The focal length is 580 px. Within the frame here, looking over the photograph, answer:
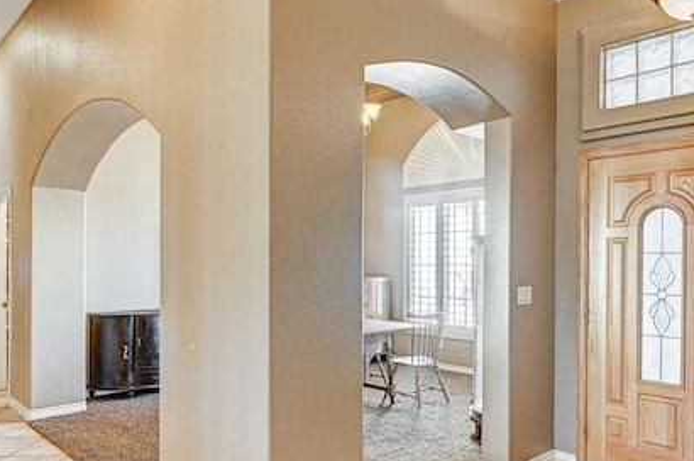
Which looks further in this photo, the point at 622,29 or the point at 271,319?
the point at 622,29

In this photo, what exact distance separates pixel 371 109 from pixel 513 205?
8.34 ft

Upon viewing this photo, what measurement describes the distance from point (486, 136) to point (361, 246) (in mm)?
1540

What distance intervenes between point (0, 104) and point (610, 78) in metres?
5.87

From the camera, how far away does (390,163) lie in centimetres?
814

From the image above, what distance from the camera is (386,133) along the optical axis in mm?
8211

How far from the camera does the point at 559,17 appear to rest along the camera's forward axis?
4089 millimetres

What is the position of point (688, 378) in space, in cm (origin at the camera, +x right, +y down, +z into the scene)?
(207, 90, 330)

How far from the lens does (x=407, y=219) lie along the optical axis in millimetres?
8042

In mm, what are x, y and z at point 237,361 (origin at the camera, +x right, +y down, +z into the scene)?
(-479, 586, 2601)

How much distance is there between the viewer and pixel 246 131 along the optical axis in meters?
2.59

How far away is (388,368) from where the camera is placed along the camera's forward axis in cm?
572

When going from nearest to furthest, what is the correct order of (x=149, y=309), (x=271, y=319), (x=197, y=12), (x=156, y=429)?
1. (x=271, y=319)
2. (x=197, y=12)
3. (x=156, y=429)
4. (x=149, y=309)

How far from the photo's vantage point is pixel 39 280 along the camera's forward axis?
214 inches

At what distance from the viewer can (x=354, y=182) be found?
2742 mm

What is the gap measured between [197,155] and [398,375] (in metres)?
4.96

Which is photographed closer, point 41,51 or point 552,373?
point 552,373

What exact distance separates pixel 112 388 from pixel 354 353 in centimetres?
425

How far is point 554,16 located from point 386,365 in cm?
371

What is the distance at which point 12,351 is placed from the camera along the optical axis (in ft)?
19.1

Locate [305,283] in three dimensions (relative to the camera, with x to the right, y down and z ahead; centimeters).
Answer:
(-18, 24, 255)

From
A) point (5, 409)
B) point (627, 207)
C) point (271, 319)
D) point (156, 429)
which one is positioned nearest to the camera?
point (271, 319)

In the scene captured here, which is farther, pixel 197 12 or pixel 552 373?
pixel 552 373
